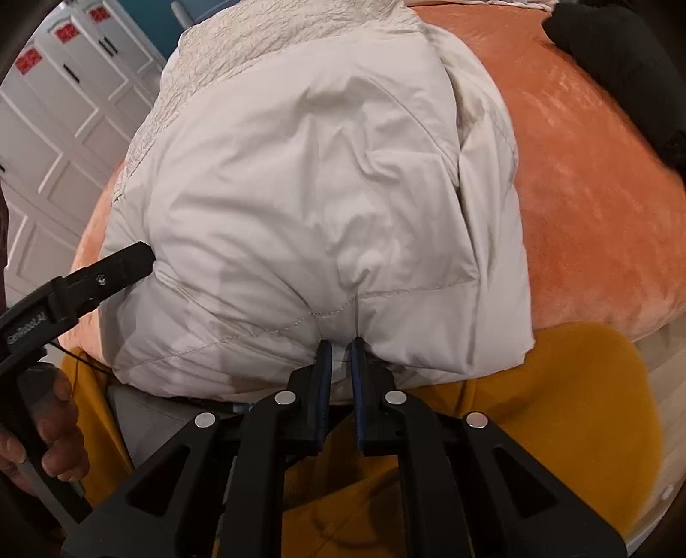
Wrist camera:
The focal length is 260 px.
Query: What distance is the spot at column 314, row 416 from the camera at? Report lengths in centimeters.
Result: approximately 7.2 cm
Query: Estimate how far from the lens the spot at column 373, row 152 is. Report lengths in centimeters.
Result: approximately 9.2 cm
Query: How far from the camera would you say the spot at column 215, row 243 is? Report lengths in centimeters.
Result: approximately 9.9 cm
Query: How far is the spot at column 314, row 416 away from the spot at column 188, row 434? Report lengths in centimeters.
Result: approximately 3.9 cm
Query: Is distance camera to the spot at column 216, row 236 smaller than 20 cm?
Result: yep
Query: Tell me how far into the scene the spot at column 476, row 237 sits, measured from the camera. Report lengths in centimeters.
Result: approximately 9.2 cm
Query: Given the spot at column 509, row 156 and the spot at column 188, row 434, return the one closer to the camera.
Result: the spot at column 188, row 434
